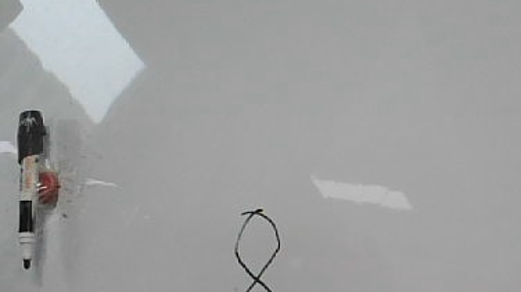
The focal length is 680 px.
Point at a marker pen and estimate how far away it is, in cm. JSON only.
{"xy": [32, 130], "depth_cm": 60.2}
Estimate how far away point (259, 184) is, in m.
0.489
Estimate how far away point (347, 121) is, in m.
0.451
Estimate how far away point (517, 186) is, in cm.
38.0
